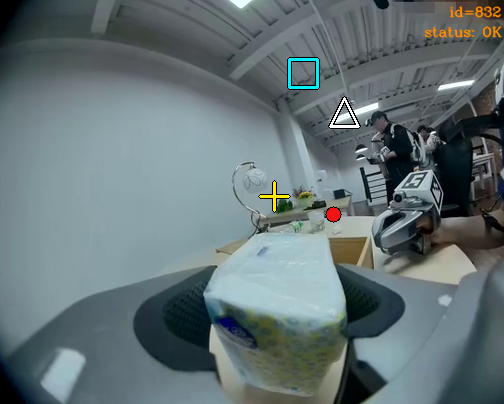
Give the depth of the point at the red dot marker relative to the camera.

Somewhere near 1.04 m.

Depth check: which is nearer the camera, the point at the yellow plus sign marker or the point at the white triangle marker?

Should be the point at the yellow plus sign marker.

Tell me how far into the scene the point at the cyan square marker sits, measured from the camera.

About 1.84 m.

